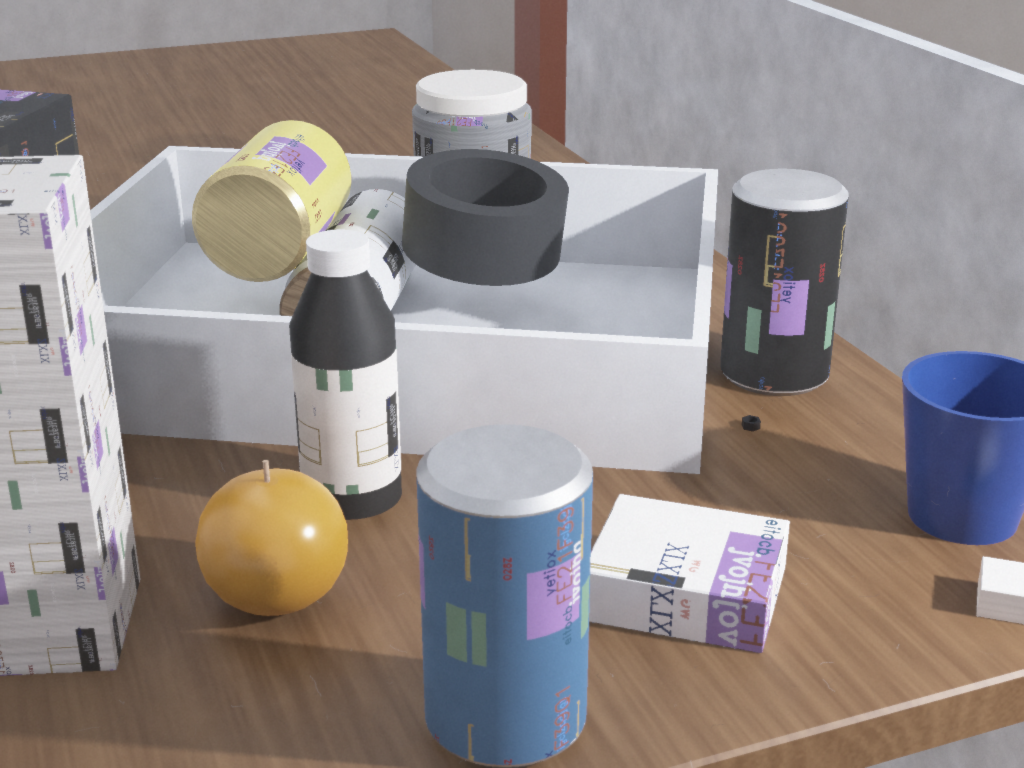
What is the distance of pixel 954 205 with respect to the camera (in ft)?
3.863

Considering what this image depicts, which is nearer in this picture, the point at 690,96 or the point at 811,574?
the point at 811,574

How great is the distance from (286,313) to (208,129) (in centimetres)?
54.4

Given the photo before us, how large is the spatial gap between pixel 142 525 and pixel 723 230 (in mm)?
949

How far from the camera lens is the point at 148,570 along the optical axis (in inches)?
27.28

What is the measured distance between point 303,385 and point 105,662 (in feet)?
0.541

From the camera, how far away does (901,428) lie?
32.37 inches

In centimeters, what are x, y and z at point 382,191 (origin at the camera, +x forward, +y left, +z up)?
(99.1, 8.9, 13.2)

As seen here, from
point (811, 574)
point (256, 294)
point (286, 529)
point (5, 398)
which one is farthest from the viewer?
point (256, 294)

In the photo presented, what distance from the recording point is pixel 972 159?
45.15 inches

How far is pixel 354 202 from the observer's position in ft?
3.200

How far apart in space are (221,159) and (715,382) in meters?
0.411

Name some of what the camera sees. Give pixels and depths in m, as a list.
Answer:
- box (688, 572): 0.642 m
- nut (751, 423): 0.817 m

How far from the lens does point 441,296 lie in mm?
990

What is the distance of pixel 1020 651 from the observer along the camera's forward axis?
2.082ft

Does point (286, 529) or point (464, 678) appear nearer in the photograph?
point (464, 678)

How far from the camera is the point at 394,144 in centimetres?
132.1

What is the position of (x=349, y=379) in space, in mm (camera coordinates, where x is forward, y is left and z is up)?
(700, 79, 2)
